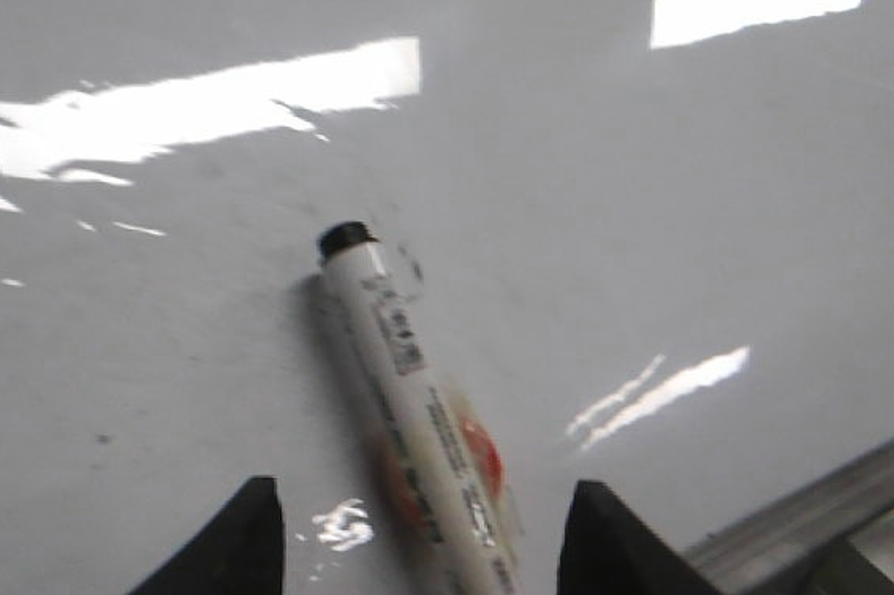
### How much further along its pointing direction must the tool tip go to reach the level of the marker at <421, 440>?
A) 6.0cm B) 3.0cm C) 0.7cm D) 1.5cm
A

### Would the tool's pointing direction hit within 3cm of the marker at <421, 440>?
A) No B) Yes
B

